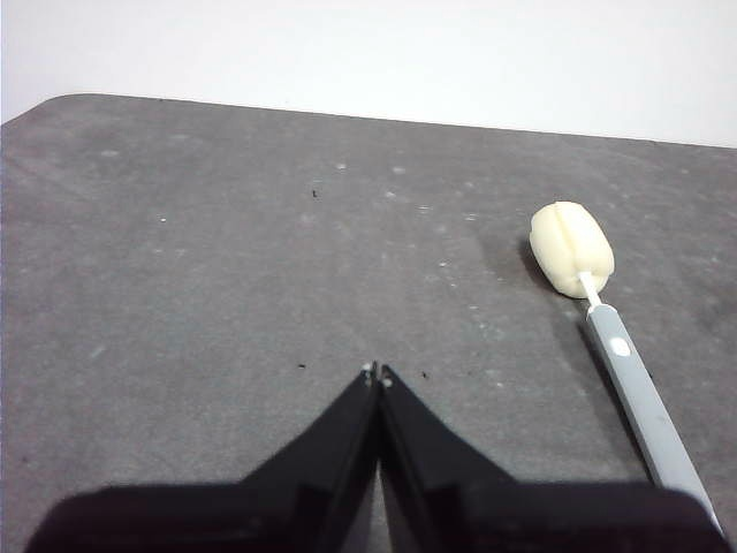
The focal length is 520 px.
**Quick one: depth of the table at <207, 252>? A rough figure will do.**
approximately 0.39 meters

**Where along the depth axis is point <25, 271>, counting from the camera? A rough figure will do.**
approximately 0.35 meters

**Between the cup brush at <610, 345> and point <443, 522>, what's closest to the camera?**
point <443, 522>

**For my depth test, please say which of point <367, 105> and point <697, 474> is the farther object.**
point <367, 105>

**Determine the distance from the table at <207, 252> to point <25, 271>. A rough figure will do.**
approximately 0.12 meters

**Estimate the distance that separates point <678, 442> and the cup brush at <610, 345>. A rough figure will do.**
approximately 0.07 meters

